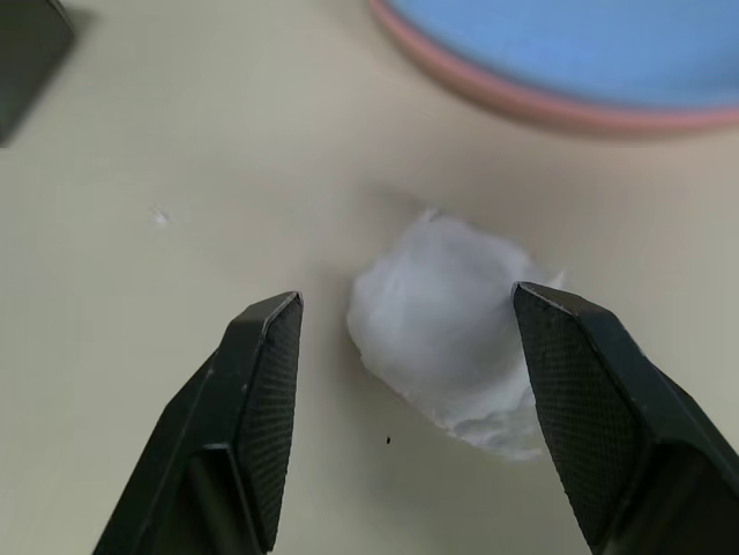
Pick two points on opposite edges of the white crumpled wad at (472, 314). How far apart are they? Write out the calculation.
Actual span ≈ 4.6 cm
Opposite edges: (427, 418), (506, 240)
Span in pixels = sqrt((506 - 427)^2 + (418 - 240)^2) = 195 px
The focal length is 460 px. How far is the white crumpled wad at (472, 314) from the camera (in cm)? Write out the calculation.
Depth = focal length * actual span / span in pixels = 460 * 4.6 / 195 = 10.9 cm
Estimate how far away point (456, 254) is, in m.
0.107
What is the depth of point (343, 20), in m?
0.196
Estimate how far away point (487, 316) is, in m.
0.100
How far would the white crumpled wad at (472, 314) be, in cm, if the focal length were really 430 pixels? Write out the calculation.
Depth = focal length * actual span / span in pixels = 430 * 4.6 / 195 = 10.1 cm
